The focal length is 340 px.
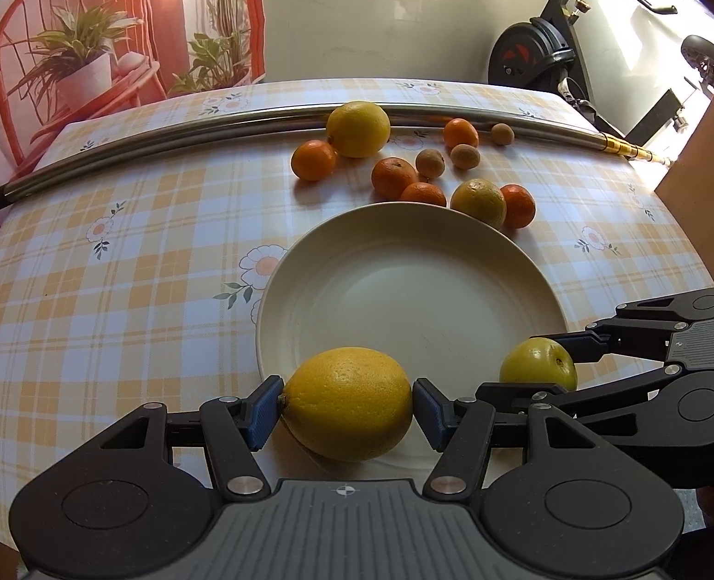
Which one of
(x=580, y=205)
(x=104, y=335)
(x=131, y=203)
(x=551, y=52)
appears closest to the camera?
(x=104, y=335)

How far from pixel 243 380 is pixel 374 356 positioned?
9.4 cm

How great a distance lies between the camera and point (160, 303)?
21.8 centimetres

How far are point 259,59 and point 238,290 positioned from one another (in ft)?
3.824

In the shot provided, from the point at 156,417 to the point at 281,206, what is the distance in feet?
0.729

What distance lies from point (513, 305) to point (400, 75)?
1456 mm

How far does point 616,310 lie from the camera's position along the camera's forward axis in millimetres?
171

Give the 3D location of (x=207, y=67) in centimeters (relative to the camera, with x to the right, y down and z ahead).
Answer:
(-42.5, -65.3, 77.9)

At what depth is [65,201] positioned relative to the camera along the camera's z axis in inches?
10.64

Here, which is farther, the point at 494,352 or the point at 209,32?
the point at 209,32

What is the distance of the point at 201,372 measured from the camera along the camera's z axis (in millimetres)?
195

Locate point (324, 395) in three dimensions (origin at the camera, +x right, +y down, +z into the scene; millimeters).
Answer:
(-13, 41, 129)

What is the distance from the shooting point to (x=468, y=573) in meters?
0.036

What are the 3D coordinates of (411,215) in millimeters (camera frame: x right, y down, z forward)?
(40, -55, 247)

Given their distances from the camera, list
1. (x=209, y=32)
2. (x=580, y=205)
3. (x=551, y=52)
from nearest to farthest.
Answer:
(x=580, y=205)
(x=209, y=32)
(x=551, y=52)

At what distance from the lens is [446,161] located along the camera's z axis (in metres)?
0.329

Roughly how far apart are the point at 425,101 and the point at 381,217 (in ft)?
0.893

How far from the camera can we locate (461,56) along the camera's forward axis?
125.3 cm

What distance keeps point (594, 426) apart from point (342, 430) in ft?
0.318

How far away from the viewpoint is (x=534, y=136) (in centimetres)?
37.7

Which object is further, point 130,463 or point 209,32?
point 209,32

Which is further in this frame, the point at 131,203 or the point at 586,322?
the point at 131,203

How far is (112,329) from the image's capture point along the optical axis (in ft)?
0.665
